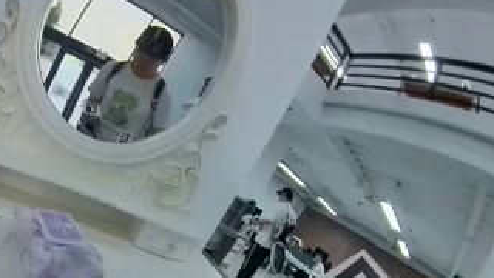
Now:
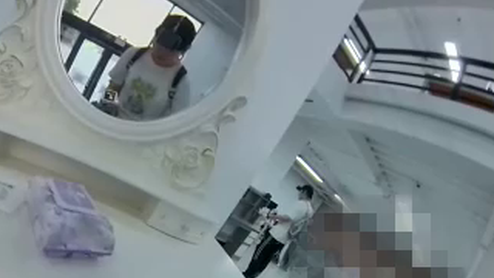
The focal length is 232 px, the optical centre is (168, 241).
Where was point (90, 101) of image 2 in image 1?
[72, 122]
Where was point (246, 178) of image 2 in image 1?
[230, 191]
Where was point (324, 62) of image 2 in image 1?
[304, 73]
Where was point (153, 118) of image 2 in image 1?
[136, 136]
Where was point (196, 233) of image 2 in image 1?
[183, 252]
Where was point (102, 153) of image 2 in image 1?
[87, 177]
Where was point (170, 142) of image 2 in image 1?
[154, 163]
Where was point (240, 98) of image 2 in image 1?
[220, 116]
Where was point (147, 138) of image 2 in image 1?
[131, 160]
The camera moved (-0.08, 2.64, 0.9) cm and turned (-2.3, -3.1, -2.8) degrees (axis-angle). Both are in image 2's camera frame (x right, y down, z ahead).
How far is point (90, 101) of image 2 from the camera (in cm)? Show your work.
Same point in image 1: (72, 122)
Lens distortion: too large to triangulate
Depth by eye ≈ 51.2 cm
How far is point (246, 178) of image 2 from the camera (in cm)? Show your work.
Same point in image 1: (230, 191)
Lens distortion: small
With the camera's turn undone = (230, 191) rotated by (2.3, 3.1, 2.8) degrees = (247, 184)
Shift in y = 184 − 178 = 6 px, too small to triangulate
Depth by eye ≈ 75.3 cm
